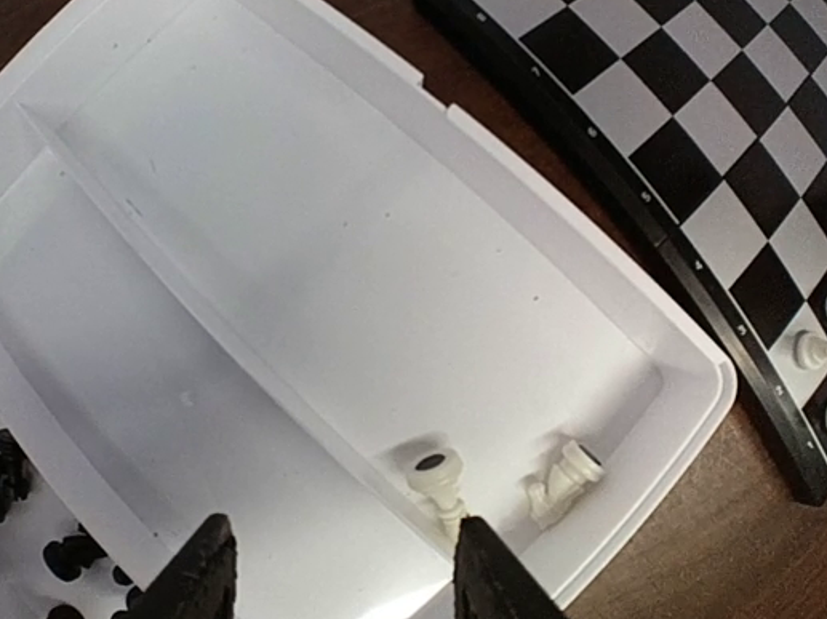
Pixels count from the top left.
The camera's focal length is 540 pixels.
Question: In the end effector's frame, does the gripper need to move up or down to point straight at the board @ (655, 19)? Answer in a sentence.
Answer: In gripper coordinates, the vertical direction toward the board @ (655, 19) is up.

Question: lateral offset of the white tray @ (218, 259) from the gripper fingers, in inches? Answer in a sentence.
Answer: The horizontal offset in the image from the tool tip to the white tray @ (218, 259) is 1.9 inches to the left.

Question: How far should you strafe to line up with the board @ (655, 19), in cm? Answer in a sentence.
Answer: In the left-right direction, the board @ (655, 19) is displaced from the claw by 13.5 centimeters to the right.

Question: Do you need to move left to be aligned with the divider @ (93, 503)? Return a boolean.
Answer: True

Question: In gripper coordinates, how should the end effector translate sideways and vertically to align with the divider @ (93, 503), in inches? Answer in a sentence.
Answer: To line the gripper up with the divider @ (93, 503) in its own frame, it should move 3.5 inches to the left and 2.3 inches down.

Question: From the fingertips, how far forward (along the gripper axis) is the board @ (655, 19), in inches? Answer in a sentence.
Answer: In the pointing direction, the distance still to close between the jaws and the board @ (655, 19) is 6.2 inches.

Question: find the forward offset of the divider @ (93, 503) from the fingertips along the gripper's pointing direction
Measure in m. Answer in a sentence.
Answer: The forward offset of the divider @ (93, 503) from the gripper's fingertips along the gripper's pointing direction is 0.052 meters.

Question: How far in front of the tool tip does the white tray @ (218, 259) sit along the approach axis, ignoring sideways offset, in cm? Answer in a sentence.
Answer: Measured along the approach axis, the fingertips are short of the white tray @ (218, 259) by 11.8 centimeters.

